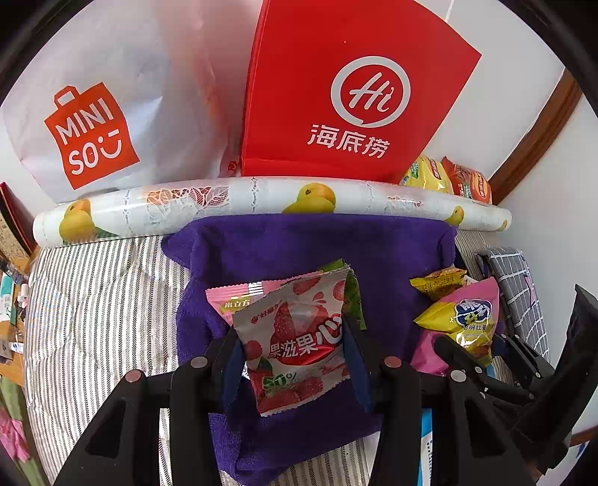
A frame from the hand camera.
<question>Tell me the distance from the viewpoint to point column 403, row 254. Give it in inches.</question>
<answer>10.8in</answer>
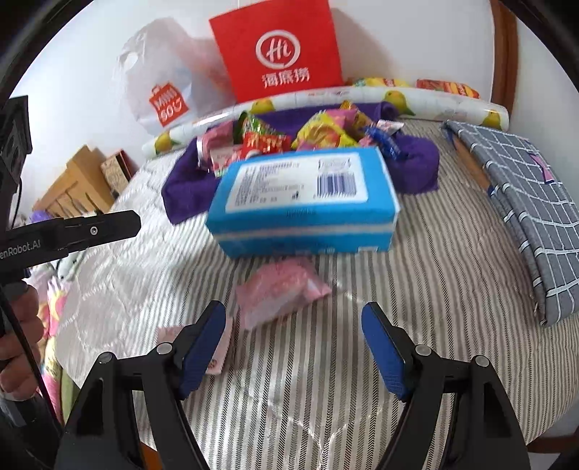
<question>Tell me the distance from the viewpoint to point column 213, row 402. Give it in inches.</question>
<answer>5.5in</answer>
